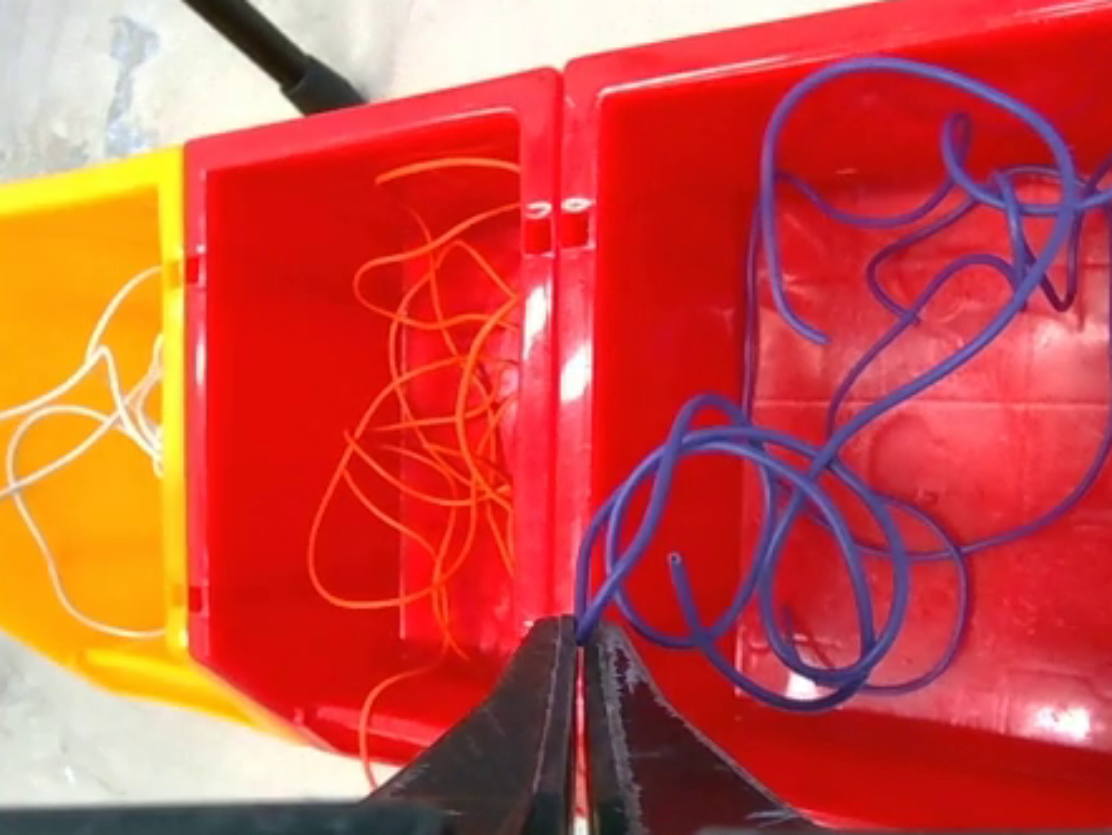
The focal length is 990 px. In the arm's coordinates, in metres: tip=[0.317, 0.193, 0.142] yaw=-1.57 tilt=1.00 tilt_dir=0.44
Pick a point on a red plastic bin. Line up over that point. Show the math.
Red plastic bin: pixel (1083, 700)
Going straight down, the gripper lands at: (849, 586)
Error right in the picture: about 0.054 m
Error up in the picture: about -0.024 m
Picture right, in the arm's axes = (cos(yaw), sin(yaw)) = (cos(-1.57), sin(-1.57)) = (0.001, -1.000)
Picture up, in the arm's axes = (-sin(yaw), cos(yaw)) = (1.000, 0.001)
Move = error right * picture right + error up * picture up = 0.054 * (0.001, -1.000) + (-0.024) * (1.000, 0.001) = (-0.024, -0.054) m
Goal = tip + move = (0.317, 0.193) + (-0.024, -0.054) = (0.293, 0.139) m
Length of the move = sqrt((-0.024)^2 + (-0.054)^2) = 0.059 m
Lined up already (within 0.02 m)? 0.059 >= 0.02, so no
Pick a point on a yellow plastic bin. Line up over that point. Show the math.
Yellow plastic bin: pixel (44, 247)
Going straight down, the gripper lands at: (849, 586)
Error right in the picture: about -0.257 m
Error up in the picture: about 0.109 m
Picture right, in the arm's axes = (cos(yaw), sin(yaw)) = (cos(-1.57), sin(-1.57)) = (0.001, -1.000)
Picture up, in the arm's axes = (-sin(yaw), cos(yaw)) = (1.000, 0.001)
Move = error right * picture right + error up * picture up = -0.257 * (0.001, -1.000) + 0.109 * (1.000, 0.001) = (0.109, 0.257) m
Goal = tip + move = (0.317, 0.193) + (0.109, 0.257) = (0.426, 0.450) m
Length of the move = sqrt(0.109^2 + 0.257^2) = 0.279 m
Lined up already (within 0.02 m)? 0.279 >= 0.02, so no
